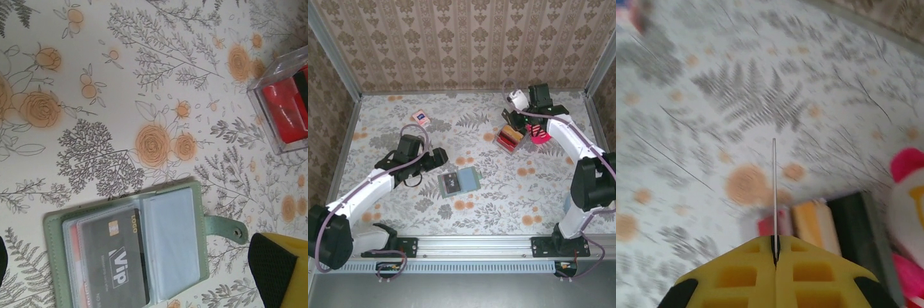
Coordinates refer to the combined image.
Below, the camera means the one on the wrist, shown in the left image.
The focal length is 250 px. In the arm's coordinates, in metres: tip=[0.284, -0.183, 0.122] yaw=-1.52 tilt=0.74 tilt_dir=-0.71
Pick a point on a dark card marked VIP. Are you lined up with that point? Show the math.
Dark card marked VIP: pixel (113, 256)
Going straight down, the gripper lands at: (48, 209)
Offset right in the picture ≈ 0.048 m
Offset up in the picture ≈ -0.040 m
Picture right, in the arm's axes = (cos(yaw), sin(yaw)) = (cos(-1.52), sin(-1.52)) = (0.051, -0.999)
Picture up, in the arm's axes = (-sin(yaw), cos(yaw)) = (0.999, 0.051)
Move = offset right * picture right + offset up * picture up = 0.048 * (0.051, -0.999) + (-0.040) * (0.999, 0.051) = (-0.038, -0.050) m
New position = tip + move = (0.284, -0.183) + (-0.038, -0.050) = (0.246, -0.233) m
Length of the move = sqrt((-0.038)^2 + (-0.050)^2) = 0.063 m
Lined up (within 0.02 m)? 0.063 >= 0.02, so no
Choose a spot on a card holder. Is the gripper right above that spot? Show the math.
Card holder: pixel (171, 198)
Going straight down, the gripper lands at: (48, 209)
Offset right in the picture ≈ 0.113 m
Offset up in the picture ≈ 0.000 m
Picture right, in the arm's axes = (cos(yaw), sin(yaw)) = (cos(-1.52), sin(-1.52)) = (0.051, -0.999)
Picture up, in the arm's axes = (-sin(yaw), cos(yaw)) = (0.999, 0.051)
Move = offset right * picture right + offset up * picture up = 0.113 * (0.051, -0.999) + 0.000 * (0.999, 0.051) = (0.006, -0.113) m
New position = tip + move = (0.284, -0.183) + (0.006, -0.113) = (0.290, -0.296) m
Length of the move = sqrt(0.006^2 + (-0.113)^2) = 0.113 m
Lined up (within 0.02 m)? 0.113 >= 0.02, so no
